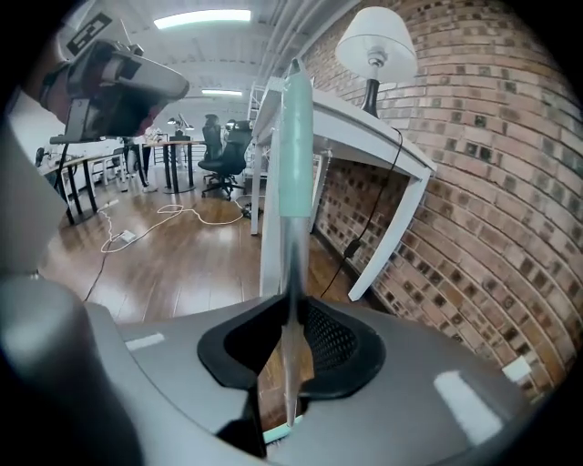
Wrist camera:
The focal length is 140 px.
How far does the camera sit from the broom at [293, 136] (meters)? 0.089
Checking: how far is the point at [326, 122] from my camera right now (meters)? 0.201
Compute the norm of the vector from the broom at [293, 136] to the point at [314, 197]. Report lengths in meters. 1.049
I need to know if the point at [244, 191] is closer than 4 m to the camera. Yes or no? Yes.
distance from camera to the point at [328, 200] (meters)? 1.051
Along the viewing direction, how far away is the point at [403, 208] (meters)? 0.438
